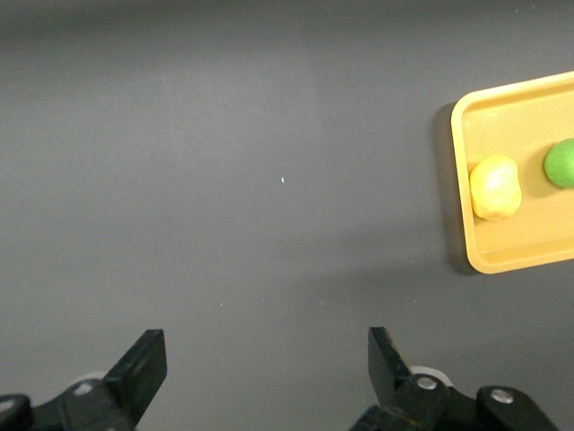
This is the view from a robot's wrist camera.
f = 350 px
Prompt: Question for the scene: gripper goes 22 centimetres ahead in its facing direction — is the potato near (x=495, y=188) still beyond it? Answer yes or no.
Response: Yes.

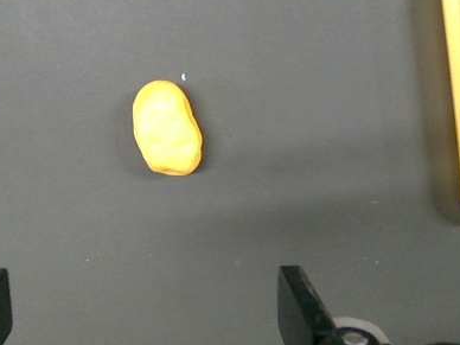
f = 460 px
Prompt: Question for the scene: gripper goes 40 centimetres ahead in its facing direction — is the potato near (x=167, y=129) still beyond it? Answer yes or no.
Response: No.

